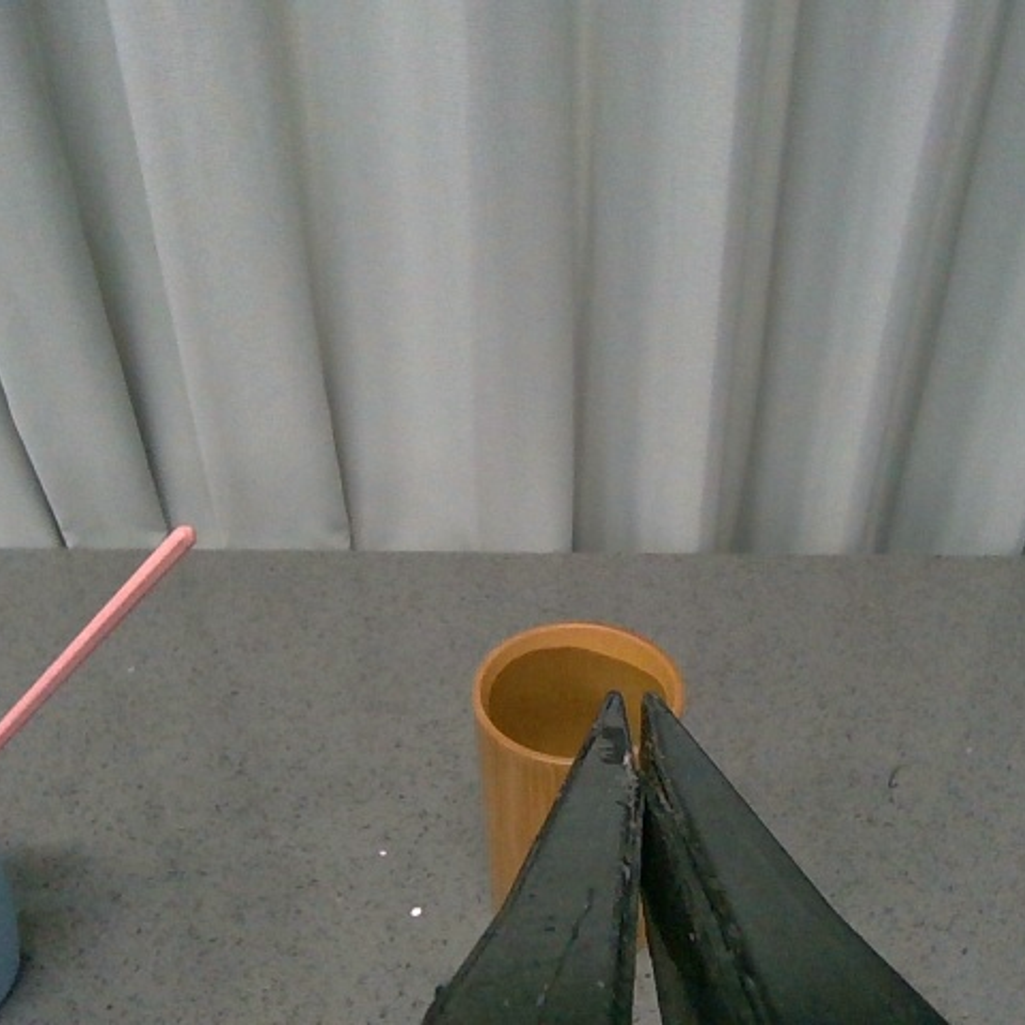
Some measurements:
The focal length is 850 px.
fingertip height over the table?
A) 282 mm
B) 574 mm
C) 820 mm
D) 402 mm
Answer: A) 282 mm
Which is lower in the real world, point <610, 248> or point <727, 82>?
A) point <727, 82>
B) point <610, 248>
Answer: B) point <610, 248>
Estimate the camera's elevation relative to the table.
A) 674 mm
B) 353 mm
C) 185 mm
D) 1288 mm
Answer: B) 353 mm
